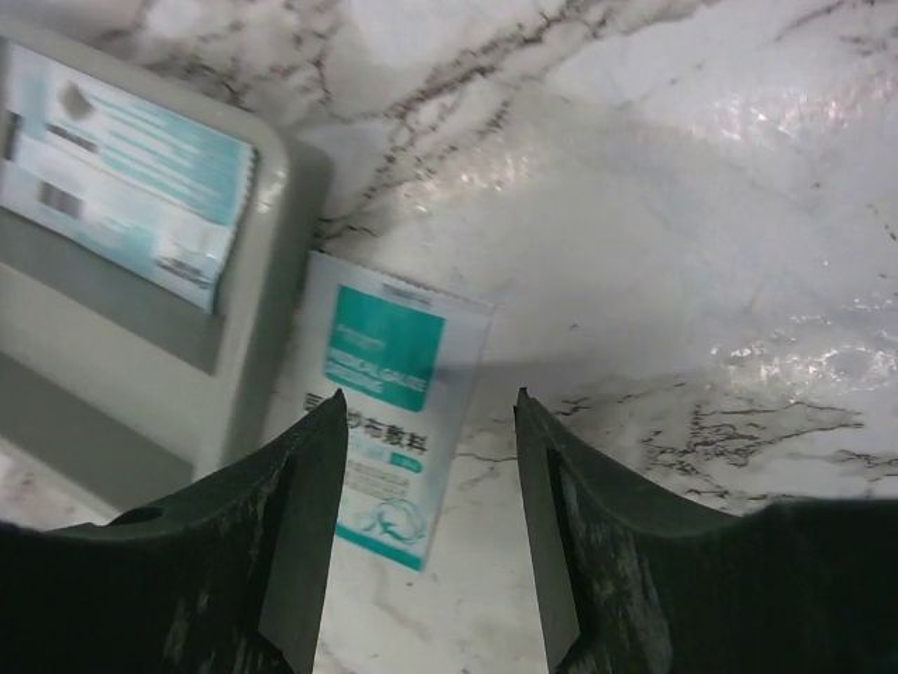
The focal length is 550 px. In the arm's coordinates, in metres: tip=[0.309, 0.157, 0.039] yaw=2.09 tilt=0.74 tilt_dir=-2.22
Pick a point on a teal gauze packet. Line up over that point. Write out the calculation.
Teal gauze packet: at (382, 337)
Where the gripper would land: (457, 389)
Offset right in the image ≈ -0.023 m
Offset up in the image ≈ 0.016 m
Image right, in the arm's axes = (cos(yaw), sin(yaw)) = (cos(2.09), sin(2.09)) = (-0.496, 0.868)
Image up, in the arm's axes = (-sin(yaw), cos(yaw)) = (-0.868, -0.496)
Move = offset right · image right + offset up · image up = -0.023 · (-0.496, 0.868) + 0.016 · (-0.868, -0.496) = (-0.002, -0.028) m
Target = tip + move = (0.309, 0.157) + (-0.002, -0.028) = (0.307, 0.129) m
Distance to move = √((-0.002)² + (-0.028)²) = 0.028 m
Lined up to begin with (within 0.02 m)? 0.028 ≥ 0.02, so no
